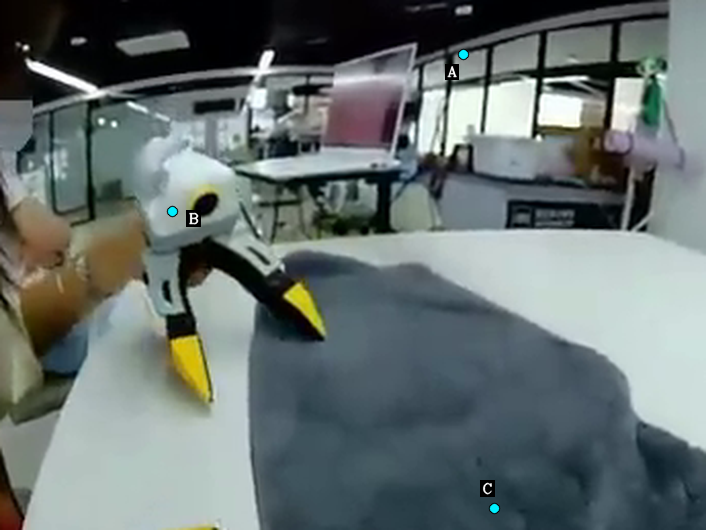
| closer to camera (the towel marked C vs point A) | The towel marked C. |
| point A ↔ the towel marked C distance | 6.0 meters. |
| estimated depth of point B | 0.3 meters. |
